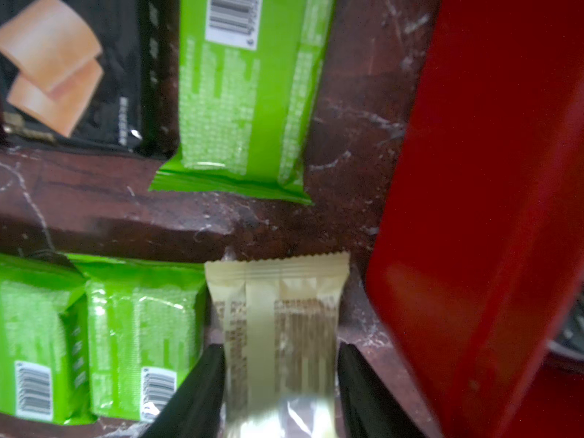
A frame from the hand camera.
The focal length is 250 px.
Q1. Suppose the cream barcode-up packet located at (x=275, y=299) stays put and the black packet located at (x=117, y=125) is blown away from it. Would the black packet located at (x=117, y=125) drift to the right in the photo?
A1. No.

Q2. In the camera's image, would moving the cream barcode-up packet located at (x=275, y=299) straight to the left head it toward the black packet located at (x=117, y=125)?
A2. Yes.

Q3. If you slide a card upward over the picture from the bottom, which of the black packet located at (x=117, y=125) or the cream barcode-up packet located at (x=275, y=299) disappears sooner?
A3. The cream barcode-up packet.

